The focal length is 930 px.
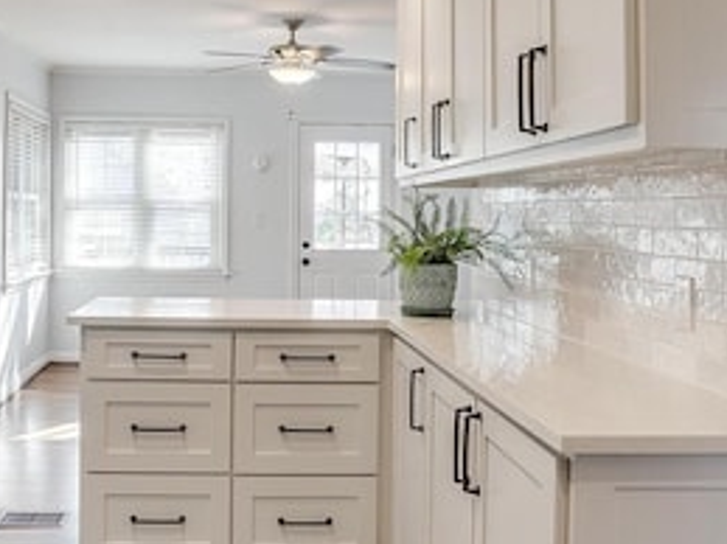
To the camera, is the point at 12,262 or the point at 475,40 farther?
the point at 12,262

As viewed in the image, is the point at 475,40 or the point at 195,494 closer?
the point at 475,40

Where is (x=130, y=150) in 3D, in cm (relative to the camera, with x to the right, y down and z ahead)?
(-200, -105, 775)

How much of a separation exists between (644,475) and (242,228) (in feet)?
21.4

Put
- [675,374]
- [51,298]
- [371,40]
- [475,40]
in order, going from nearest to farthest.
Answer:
[675,374]
[475,40]
[371,40]
[51,298]

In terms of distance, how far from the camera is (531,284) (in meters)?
3.13

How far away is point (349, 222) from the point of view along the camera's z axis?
26.3 feet

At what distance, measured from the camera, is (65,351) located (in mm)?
7894

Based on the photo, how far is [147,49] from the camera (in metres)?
6.74

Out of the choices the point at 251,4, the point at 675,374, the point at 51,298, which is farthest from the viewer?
the point at 51,298

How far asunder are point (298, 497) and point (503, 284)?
106cm

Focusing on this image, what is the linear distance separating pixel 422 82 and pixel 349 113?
15.7 feet

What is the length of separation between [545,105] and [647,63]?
392mm

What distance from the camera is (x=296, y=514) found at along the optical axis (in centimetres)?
316

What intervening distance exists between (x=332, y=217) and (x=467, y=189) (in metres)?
4.02

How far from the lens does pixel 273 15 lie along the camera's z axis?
18.5ft

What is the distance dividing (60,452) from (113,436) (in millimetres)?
2105

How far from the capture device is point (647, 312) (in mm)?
2281

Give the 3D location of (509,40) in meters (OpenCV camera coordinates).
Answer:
(0.34, -0.55, 2.20)

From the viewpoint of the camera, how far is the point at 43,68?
738 cm

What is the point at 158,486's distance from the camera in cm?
310

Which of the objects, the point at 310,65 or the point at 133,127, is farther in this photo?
the point at 133,127

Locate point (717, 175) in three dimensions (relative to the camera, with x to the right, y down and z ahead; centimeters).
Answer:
(73, -20, 197)
